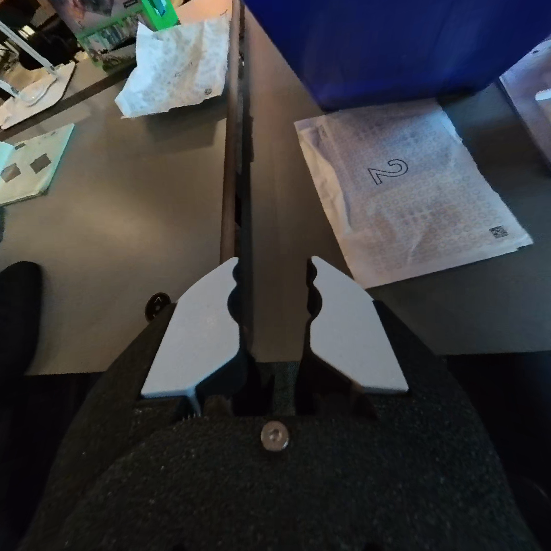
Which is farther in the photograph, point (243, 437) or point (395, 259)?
point (395, 259)

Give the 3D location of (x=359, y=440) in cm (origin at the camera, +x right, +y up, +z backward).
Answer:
(1.8, -3.5, -4.9)

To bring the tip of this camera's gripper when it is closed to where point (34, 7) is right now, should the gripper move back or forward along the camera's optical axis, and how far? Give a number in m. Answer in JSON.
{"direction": "forward", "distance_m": 1.207}

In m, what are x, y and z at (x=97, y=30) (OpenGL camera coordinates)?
(-0.356, 0.490, -0.463)

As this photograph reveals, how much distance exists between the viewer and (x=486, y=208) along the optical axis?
223 millimetres

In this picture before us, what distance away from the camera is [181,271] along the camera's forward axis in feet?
0.867

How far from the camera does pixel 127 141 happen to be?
0.396 metres

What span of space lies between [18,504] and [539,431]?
1.867 ft

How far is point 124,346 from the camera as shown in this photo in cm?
25.5

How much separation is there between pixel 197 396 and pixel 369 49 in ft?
0.993

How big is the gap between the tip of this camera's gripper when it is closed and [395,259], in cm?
14.8

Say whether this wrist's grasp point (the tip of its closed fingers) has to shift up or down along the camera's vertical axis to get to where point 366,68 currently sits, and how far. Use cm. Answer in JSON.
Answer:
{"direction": "up", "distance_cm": 20.1}

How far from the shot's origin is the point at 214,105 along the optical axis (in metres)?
0.349

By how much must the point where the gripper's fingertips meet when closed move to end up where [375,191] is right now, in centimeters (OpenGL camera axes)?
(11.3, 8.5, -11.6)

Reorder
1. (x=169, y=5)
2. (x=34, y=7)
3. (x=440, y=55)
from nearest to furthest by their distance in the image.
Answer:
1. (x=440, y=55)
2. (x=169, y=5)
3. (x=34, y=7)

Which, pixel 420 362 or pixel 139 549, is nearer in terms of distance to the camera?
pixel 139 549

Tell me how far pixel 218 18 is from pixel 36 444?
2.350 feet

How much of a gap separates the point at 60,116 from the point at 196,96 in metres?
0.427

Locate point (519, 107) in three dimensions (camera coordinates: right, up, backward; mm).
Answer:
(260, 178, -245)

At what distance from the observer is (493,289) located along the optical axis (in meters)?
0.201

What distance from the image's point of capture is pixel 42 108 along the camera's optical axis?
563 millimetres

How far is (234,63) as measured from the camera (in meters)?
0.394

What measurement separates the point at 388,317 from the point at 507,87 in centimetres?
35.6

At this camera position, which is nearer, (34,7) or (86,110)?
(86,110)

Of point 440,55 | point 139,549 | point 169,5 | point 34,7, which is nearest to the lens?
point 139,549

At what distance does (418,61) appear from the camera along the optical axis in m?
0.222

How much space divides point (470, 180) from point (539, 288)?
0.118 meters
